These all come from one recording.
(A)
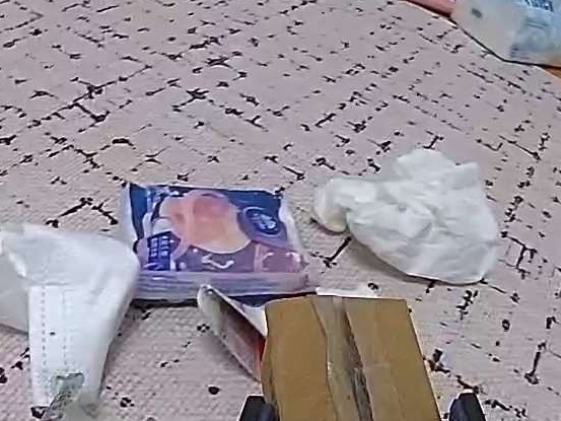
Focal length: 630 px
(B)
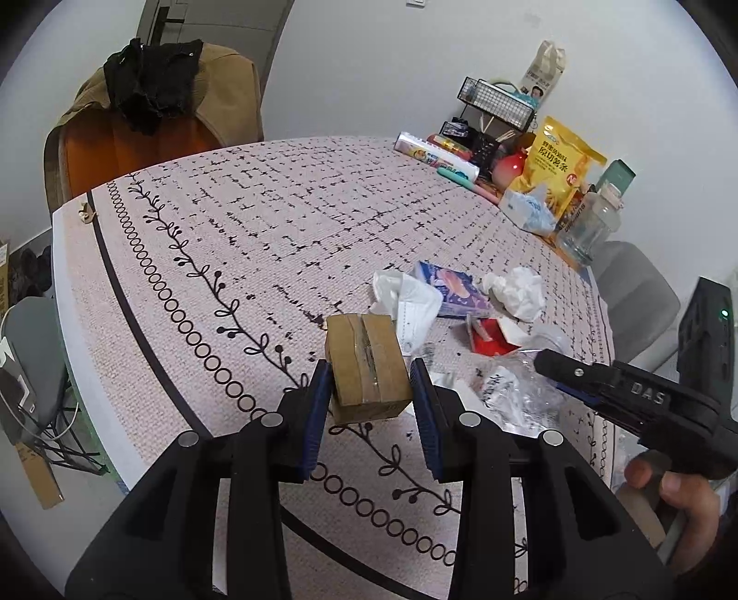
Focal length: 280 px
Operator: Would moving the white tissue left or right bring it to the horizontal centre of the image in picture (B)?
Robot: left
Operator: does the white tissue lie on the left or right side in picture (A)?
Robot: right
